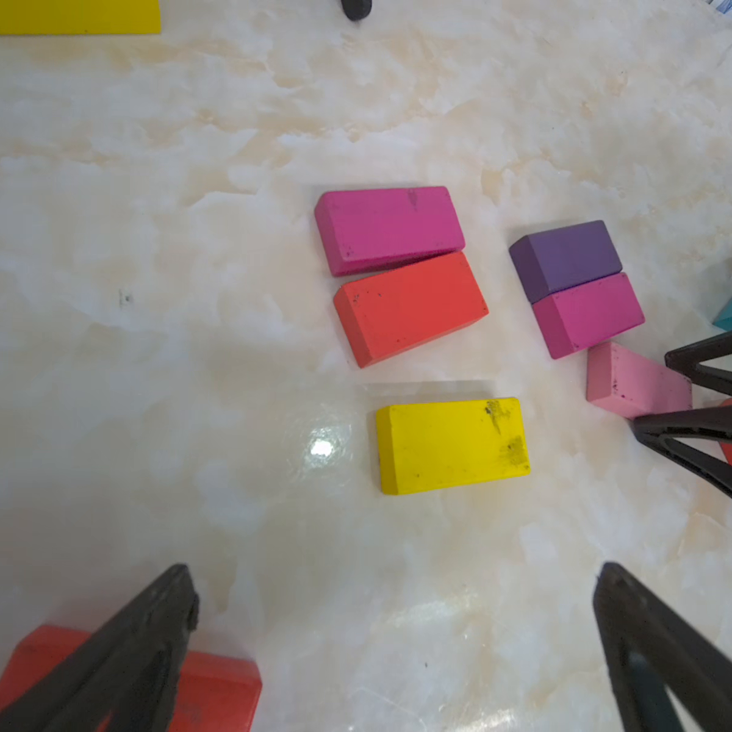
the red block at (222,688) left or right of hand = left
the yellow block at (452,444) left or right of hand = right
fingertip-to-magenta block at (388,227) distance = 12.4 centimeters
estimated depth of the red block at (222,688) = 11.0 centimeters
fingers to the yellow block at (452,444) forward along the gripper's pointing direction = 6.2 centimeters
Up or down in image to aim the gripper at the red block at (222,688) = down
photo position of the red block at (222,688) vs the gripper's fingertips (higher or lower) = lower
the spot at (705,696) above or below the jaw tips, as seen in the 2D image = below
